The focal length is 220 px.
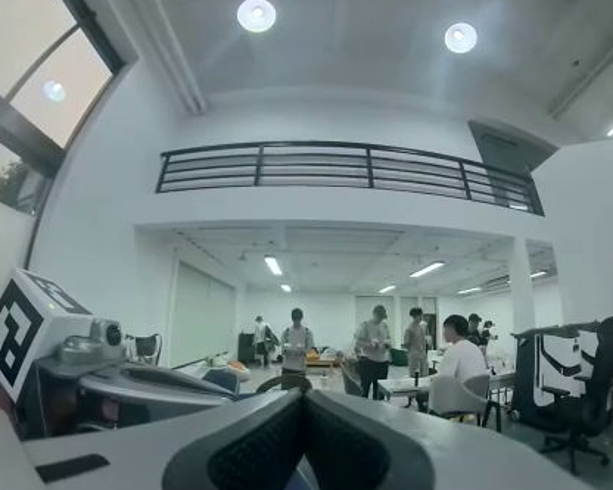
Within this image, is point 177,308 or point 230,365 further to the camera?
point 230,365

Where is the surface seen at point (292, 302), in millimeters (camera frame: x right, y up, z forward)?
(-489, -1998, 7571)

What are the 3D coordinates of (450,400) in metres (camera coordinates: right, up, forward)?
(1.099, -1.127, 1.251)

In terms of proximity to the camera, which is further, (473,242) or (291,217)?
(473,242)

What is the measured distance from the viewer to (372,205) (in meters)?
2.77

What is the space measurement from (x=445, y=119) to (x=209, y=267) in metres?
6.23

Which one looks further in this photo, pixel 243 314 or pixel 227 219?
pixel 243 314

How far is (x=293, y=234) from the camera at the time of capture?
392.9 cm

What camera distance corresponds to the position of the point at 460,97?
3617mm

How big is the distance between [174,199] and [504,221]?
15.618ft

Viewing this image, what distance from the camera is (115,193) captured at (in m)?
2.39

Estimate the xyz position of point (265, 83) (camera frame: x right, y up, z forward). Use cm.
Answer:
(-71.9, 300.9, 373.8)

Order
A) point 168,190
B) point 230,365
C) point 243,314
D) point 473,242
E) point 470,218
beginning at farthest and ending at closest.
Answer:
point 243,314
point 230,365
point 473,242
point 168,190
point 470,218

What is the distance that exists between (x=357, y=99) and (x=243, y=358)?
786.7cm

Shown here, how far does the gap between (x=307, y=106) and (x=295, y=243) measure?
259.2 cm

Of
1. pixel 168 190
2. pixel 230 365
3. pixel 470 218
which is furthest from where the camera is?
pixel 230 365

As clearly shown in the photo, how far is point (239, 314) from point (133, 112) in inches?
251.67

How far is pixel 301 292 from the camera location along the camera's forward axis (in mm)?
7720

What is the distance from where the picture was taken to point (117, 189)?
94.87 inches

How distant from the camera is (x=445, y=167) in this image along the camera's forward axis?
329.5 centimetres

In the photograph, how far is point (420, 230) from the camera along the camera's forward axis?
2840 millimetres

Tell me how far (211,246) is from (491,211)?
16.670 ft

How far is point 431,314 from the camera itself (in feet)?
25.47
